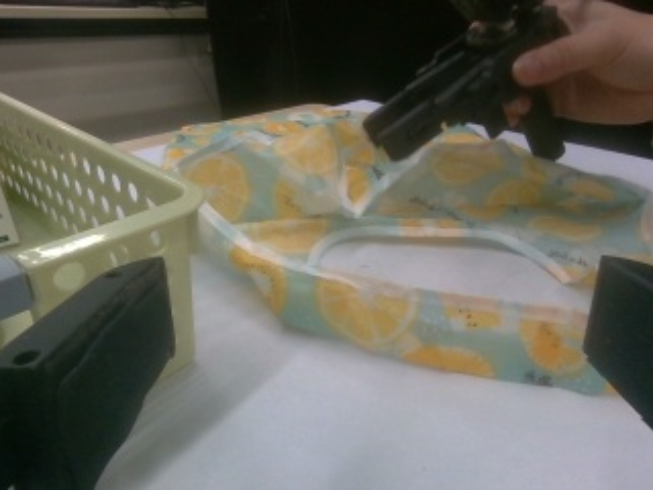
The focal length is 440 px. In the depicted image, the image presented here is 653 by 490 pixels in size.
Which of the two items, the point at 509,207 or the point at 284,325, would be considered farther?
the point at 509,207

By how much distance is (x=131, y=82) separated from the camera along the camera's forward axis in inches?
58.82

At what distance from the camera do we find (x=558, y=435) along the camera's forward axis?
0.17 meters

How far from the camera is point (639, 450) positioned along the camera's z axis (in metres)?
0.17

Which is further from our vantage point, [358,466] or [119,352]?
[358,466]

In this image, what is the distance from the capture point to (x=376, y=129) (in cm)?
30.6

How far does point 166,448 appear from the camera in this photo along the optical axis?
16.1 centimetres

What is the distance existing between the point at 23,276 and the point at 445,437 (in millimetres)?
152

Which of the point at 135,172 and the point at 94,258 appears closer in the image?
the point at 94,258

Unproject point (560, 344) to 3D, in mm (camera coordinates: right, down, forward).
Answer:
(101, 43, 189)

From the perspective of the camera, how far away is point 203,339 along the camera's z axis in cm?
21.2

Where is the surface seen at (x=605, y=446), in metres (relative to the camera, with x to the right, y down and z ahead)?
(0.109, 0.079, 0.170)

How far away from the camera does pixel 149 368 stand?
0.08 metres

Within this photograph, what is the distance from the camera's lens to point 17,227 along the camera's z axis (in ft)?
0.95

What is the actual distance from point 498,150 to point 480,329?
0.20 meters

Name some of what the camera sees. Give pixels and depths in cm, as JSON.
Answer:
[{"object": "bag", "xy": [362, 307], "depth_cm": 20.3}]

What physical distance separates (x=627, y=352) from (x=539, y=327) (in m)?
0.12

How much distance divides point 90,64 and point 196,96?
394mm
